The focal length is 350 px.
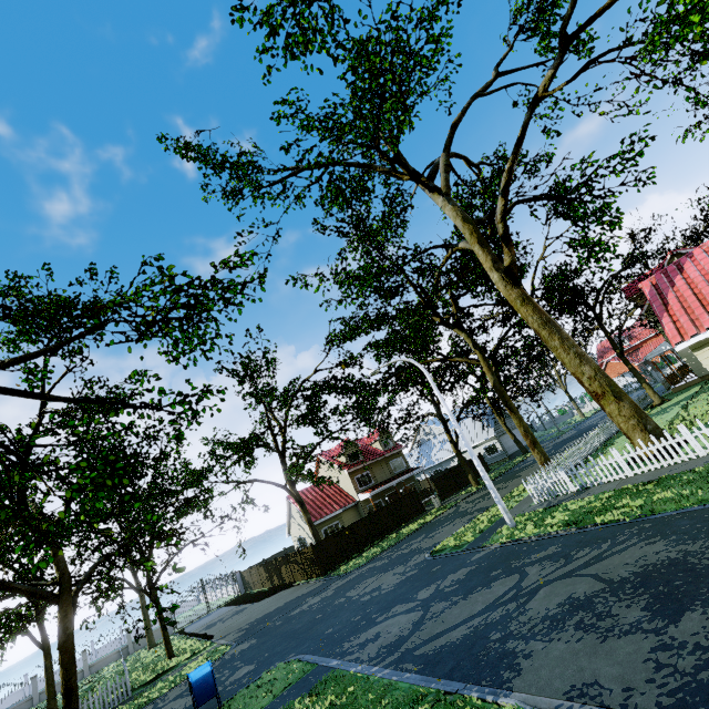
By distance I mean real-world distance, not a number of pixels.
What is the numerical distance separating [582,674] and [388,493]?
109ft

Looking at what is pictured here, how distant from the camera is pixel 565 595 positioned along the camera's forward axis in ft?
25.4

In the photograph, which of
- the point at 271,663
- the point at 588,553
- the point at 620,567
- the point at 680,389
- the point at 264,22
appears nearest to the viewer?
the point at 620,567

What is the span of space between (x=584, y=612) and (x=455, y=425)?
9.05m

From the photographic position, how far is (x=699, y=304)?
14.7 meters

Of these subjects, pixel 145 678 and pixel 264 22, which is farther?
pixel 145 678

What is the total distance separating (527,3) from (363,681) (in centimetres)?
3616

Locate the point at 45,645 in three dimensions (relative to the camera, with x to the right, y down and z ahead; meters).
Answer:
(-17.39, 16.39, 19.98)

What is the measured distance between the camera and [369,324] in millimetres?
29641

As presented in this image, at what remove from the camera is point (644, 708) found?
14.5 feet

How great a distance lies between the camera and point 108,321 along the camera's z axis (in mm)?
5617

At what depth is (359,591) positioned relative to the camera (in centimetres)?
1658

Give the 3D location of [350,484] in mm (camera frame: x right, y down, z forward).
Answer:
(-394, 13230, 36031)

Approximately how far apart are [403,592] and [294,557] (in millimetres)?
18608

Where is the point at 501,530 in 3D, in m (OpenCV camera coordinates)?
(6.21, 7.43, 15.00)

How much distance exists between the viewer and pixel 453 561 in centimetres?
1409

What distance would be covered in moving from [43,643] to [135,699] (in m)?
8.16

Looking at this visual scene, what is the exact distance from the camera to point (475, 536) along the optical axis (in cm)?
1578

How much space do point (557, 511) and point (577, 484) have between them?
81.2 inches

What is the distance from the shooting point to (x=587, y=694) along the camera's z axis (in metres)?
5.03

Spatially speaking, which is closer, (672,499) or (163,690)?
(672,499)

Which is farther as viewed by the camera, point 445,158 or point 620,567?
point 445,158

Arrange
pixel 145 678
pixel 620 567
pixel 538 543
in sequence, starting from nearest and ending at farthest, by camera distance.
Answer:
pixel 620 567
pixel 538 543
pixel 145 678
